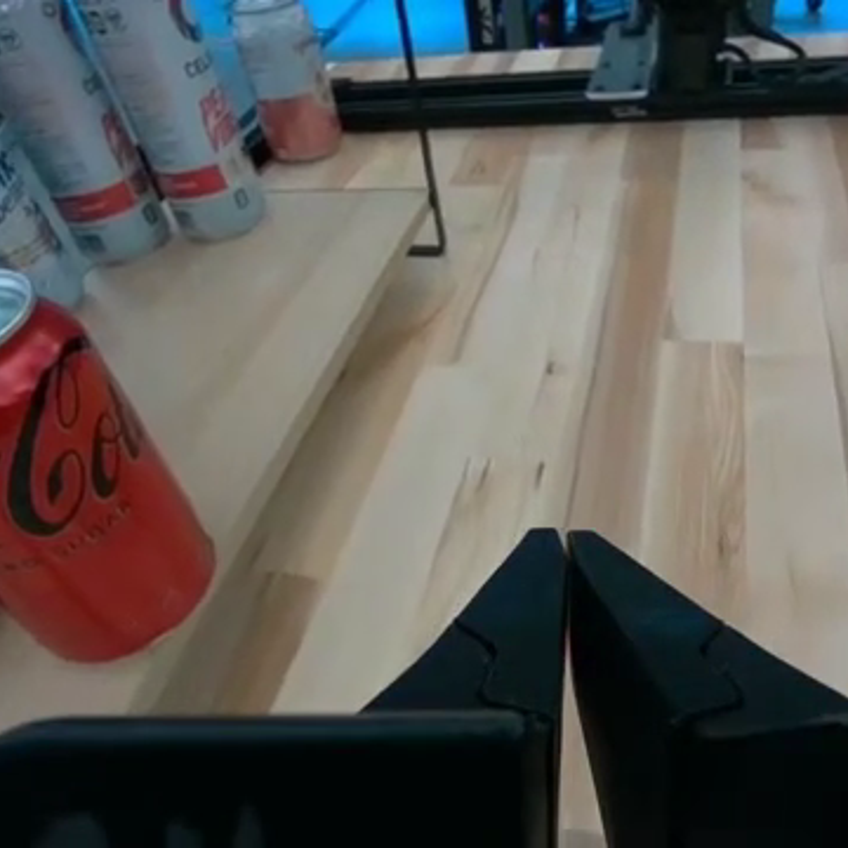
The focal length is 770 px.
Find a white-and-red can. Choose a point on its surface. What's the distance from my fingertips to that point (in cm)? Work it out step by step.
Where the fingertips would meet: at (560, 565), depth ~ 11.0 cm
White-and-red can: at (140, 67), depth ~ 40.3 cm
Ahead = object depth - fingertip depth = 40.3 - 11.0 = 29.3 cm
Right of the fingertips ~ -19.7 cm
Down from the fingertips ~ -21.4 cm
Straight-line distance = sqrt(ahead**2 + right**2 + down**2) = sqrt(29.3**2 + (-19.7)**2 + (-21.4)**2) = 41.3 cm
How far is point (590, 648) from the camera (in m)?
0.086
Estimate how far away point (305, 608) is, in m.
0.326
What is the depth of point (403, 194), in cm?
50.1
